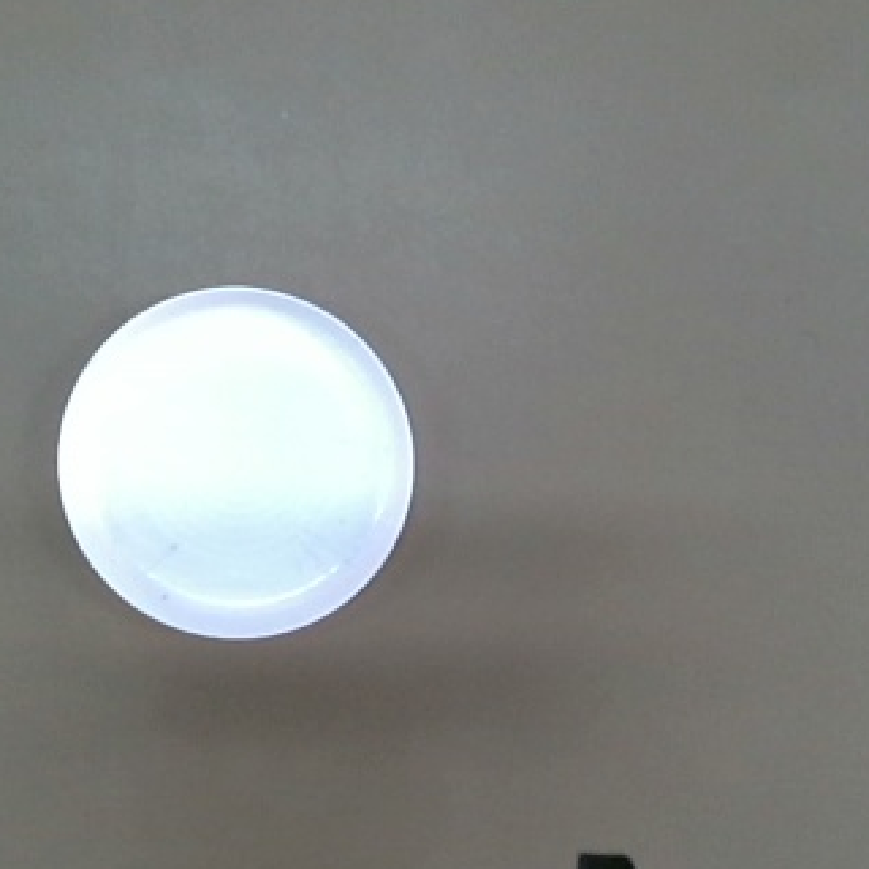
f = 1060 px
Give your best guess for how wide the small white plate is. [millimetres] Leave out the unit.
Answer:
187
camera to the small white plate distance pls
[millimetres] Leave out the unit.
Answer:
562
